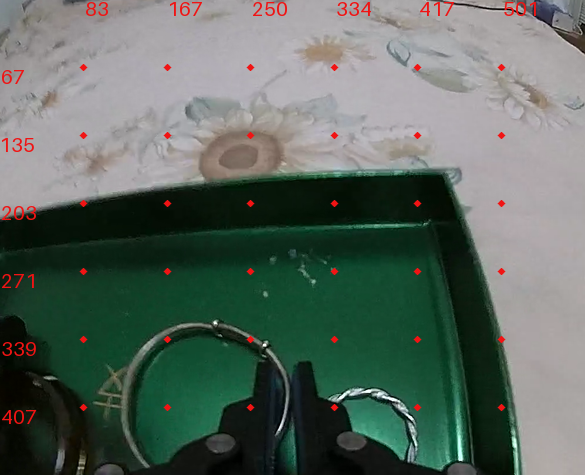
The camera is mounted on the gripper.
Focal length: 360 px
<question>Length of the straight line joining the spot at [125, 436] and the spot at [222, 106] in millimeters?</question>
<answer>240</answer>
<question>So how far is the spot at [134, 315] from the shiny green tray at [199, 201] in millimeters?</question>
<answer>63</answer>
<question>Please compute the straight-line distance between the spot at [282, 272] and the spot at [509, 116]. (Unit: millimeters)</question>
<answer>230</answer>
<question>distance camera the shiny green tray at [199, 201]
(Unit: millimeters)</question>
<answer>169</answer>
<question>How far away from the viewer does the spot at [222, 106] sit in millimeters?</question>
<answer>271</answer>
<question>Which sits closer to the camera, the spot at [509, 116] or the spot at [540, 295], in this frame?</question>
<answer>spot at [540, 295]</answer>
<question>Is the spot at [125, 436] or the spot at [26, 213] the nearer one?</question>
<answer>spot at [125, 436]</answer>
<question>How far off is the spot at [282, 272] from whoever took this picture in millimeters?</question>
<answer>162</answer>
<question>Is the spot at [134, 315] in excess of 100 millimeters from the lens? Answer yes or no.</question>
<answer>yes</answer>
